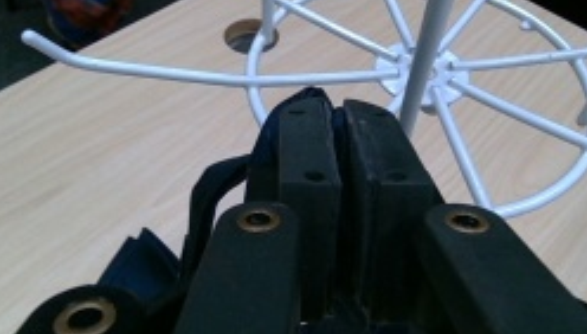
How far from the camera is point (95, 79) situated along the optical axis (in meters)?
0.422

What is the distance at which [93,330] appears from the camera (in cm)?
6.1

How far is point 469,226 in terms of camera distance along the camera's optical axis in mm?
77

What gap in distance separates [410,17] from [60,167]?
0.339 m

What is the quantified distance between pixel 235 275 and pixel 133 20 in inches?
56.84

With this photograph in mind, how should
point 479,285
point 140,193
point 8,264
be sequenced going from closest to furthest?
point 479,285 → point 8,264 → point 140,193

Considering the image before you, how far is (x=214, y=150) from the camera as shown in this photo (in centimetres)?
38.5

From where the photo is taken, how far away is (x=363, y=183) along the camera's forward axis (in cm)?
8.8

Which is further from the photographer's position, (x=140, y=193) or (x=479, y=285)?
(x=140, y=193)

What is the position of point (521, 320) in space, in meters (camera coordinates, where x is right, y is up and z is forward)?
(0.025, -0.017, 0.057)

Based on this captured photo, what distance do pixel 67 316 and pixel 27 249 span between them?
306mm

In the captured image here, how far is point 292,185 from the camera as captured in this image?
84mm

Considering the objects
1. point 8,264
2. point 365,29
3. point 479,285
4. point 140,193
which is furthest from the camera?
point 365,29

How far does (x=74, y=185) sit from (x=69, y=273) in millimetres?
67

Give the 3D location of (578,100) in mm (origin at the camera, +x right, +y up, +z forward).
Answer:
(246, 57, 436)

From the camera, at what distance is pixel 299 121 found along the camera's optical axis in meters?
0.109

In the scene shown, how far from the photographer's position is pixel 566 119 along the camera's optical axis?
1.385 ft

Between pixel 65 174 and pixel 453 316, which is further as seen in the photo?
pixel 65 174

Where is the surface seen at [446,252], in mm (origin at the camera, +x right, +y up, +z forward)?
(21, -11, 70)

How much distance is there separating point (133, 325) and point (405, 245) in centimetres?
4.5

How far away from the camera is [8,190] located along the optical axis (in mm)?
356

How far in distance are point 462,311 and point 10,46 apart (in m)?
1.538

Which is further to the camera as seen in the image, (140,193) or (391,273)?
(140,193)
